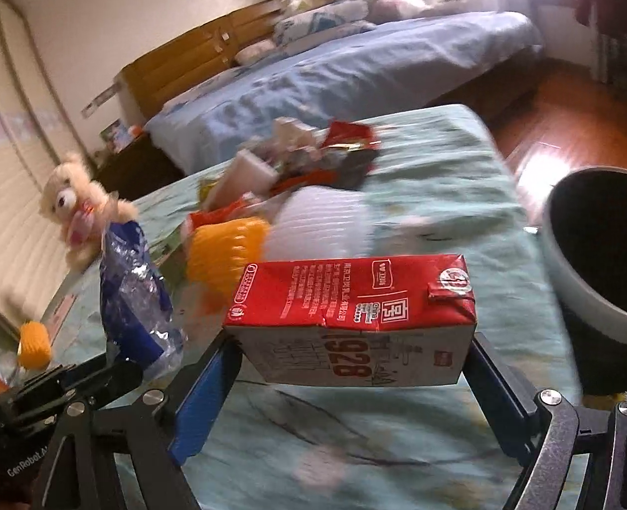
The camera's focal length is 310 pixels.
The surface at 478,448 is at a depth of 0.111 metres.
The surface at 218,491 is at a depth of 0.141 metres.
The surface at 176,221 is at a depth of 0.436 metres.
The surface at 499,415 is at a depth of 0.070 metres.
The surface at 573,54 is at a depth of 1.308 metres.
